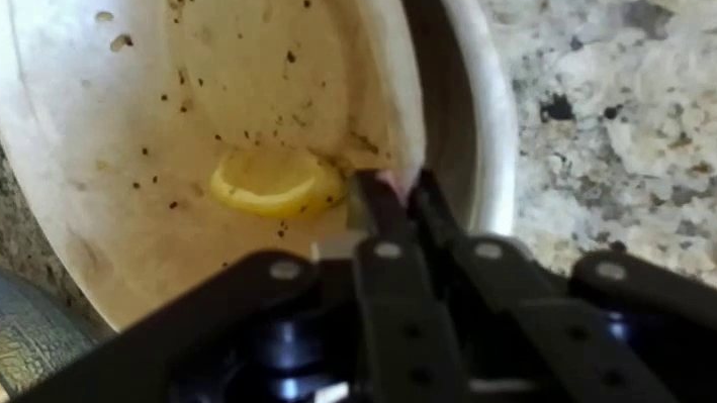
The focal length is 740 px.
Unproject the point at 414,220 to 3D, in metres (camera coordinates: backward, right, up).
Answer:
(-0.163, 0.012, -0.004)

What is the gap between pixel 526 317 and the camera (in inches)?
4.21

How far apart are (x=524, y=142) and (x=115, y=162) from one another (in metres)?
0.139

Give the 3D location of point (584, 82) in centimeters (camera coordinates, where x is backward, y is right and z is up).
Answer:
(-22.9, 6.6, 3.6)

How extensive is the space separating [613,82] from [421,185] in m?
0.090

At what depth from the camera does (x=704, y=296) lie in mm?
122

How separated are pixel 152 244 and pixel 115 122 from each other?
4.6 centimetres

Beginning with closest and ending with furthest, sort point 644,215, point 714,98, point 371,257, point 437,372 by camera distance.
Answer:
point 437,372
point 371,257
point 714,98
point 644,215

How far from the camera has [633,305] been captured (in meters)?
0.122

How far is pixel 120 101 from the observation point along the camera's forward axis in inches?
9.96

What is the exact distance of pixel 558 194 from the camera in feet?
0.806

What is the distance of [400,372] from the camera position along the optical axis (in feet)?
0.301

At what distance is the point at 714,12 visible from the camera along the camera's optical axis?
0.671 feet

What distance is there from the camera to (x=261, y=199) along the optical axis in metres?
0.223

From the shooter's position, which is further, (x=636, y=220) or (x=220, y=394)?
(x=636, y=220)

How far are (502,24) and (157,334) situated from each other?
0.559 feet

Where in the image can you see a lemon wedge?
(275,184)
